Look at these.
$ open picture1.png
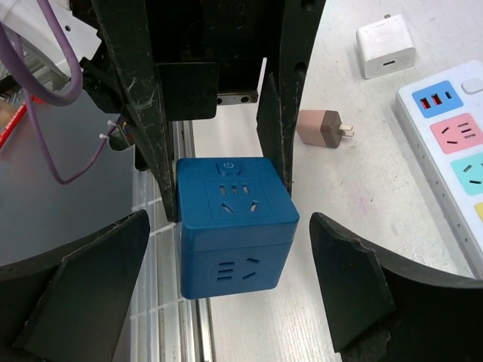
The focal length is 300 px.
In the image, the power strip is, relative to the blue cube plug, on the right.
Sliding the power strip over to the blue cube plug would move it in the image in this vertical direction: down.
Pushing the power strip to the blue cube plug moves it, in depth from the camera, closer
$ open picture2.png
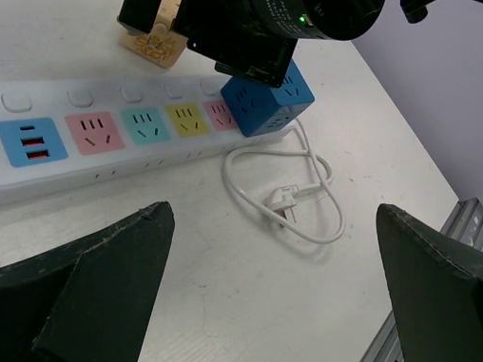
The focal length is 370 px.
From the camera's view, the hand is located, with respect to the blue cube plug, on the right.
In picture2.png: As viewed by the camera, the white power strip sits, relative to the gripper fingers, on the left.
